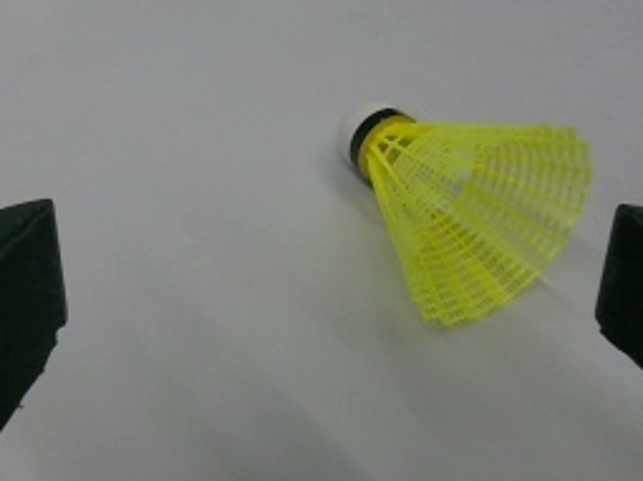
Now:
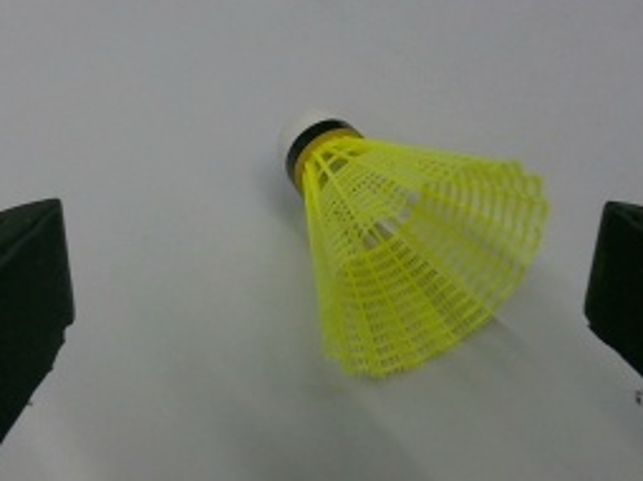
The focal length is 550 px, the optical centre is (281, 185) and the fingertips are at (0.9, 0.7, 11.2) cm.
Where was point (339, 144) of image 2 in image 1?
[401, 126]
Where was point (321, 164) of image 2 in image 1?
[386, 146]
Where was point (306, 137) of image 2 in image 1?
[367, 124]
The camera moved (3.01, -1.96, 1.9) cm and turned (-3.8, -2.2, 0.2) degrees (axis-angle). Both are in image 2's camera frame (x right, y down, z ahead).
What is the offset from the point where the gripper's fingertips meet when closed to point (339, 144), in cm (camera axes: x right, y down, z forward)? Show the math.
Match in image 1: (401, 126)
Lens distortion: small
Without the rotation = (401, 126) rotated by (3.8, 2.2, -0.2) degrees = (424, 88)
Parallax in x = 424 - 339 = 85 px
Pixels from centre = 424 - 281 = 143 px
Depth = (focal length * move right - pixels from centre * move ahead) / parallax = (550 * 3.01 - 143 * 1.9) / 85 = (1655.5 - 271.7) / 85 = 1383.8 / 85 = 16.3 cm
Right of the camera = (x - centre x) * depth / focal length = (339 - 281) * 16.3 / 550 = 1.7 cm
Down from the camera = (y - centre y) * depth / focal length = (144 - 185) * 16.3 / 550 = -1.2 cm
From the fingertips = (right, down, depth) - fingertips = (1.7, -1.2, 16.3) - (0.9, 0.7, 11.2) = (0.8, -1.9, 5.1) cm
Between the fingers? no
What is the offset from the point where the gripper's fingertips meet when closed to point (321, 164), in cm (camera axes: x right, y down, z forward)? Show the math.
Match in image 1: (386, 146)
Lens distortion: small
Without the rotation = (386, 146) rotated by (3.8, 2.2, -0.2) degrees = (409, 108)
Parallax in x = 409 - 321 = 88 px
Pixels from centre = 409 - 281 = 128 px
Depth = (focal length * move right - pixels from centre * move ahead) / parallax = (550 * 3.01 - 128 * 1.9) / 88 = (1655.5 - 243.2) / 88 = 1412.3 / 88 = 16.0 cm
Right of the camera = (x - centre x) * depth / focal length = (321 - 281) * 16.0 / 550 = 1.2 cm
Down from the camera = (y - centre y) * depth / focal length = (164 - 185) * 16.0 / 550 = -0.6 cm
From the fingertips = (right, down, depth) - fingertips = (1.2, -0.6, 16.0) - (0.9, 0.7, 11.2) = (0.3, -1.3, 4.8) cm
Between the fingers? no
